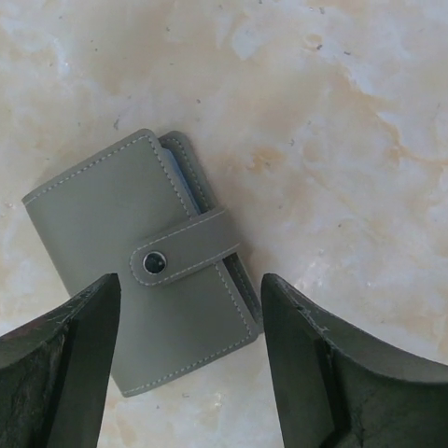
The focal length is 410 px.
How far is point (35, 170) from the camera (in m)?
0.20
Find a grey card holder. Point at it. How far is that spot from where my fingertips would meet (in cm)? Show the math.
Where the fingertips would meet: pixel (190, 282), depth ≈ 14.9 cm
Grey card holder: pixel (123, 218), depth ≈ 17.8 cm
Forward = object depth - fingertip depth = 17.8 - 14.9 = 2.9 cm
Right of the fingertips ≈ -3.0 cm
Down from the fingertips ≈ -2.4 cm
Straight-line distance = √(forward² + right² + down²) = √(2.9² + (-3.0)² + (-2.4)²) = 4.8 cm
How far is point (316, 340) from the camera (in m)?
0.09
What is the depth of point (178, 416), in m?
0.20
